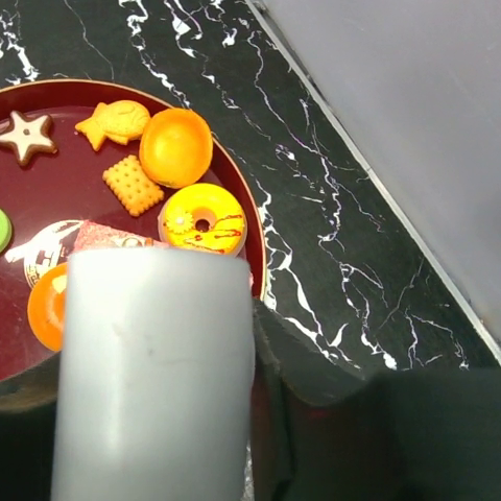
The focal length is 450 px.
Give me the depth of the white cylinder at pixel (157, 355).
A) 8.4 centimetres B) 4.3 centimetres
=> A
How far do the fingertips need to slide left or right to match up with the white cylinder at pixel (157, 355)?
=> Left 0.4 centimetres
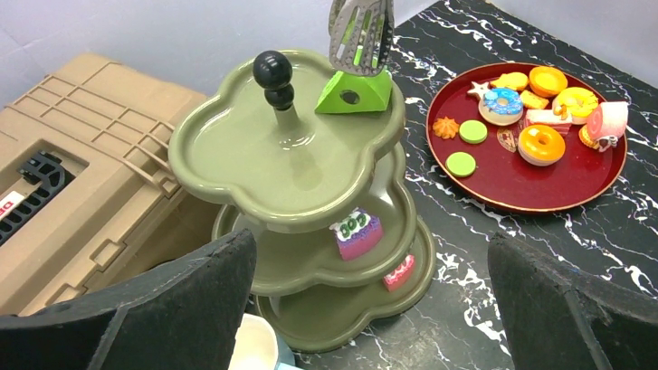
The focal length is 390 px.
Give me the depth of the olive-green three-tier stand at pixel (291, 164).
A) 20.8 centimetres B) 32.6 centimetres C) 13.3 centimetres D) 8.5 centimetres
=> B
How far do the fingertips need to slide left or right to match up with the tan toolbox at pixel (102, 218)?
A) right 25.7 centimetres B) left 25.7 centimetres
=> B
